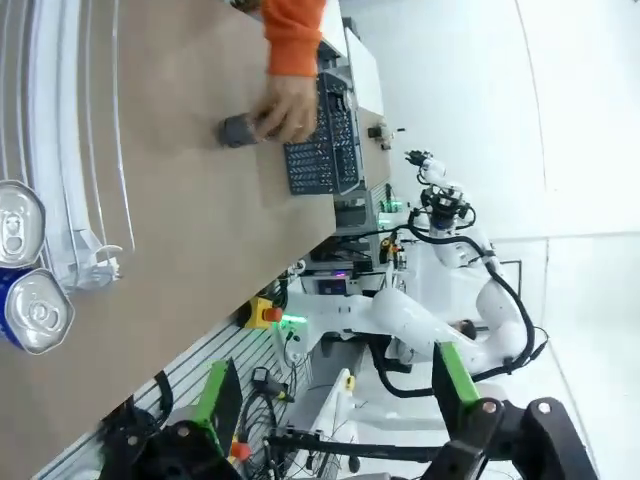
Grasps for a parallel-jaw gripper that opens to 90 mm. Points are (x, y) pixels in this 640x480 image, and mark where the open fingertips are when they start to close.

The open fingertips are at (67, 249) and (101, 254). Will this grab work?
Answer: Yes

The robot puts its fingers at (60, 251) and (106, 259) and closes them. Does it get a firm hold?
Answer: Yes

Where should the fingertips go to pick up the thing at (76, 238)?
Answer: [[60, 239], [106, 251]]

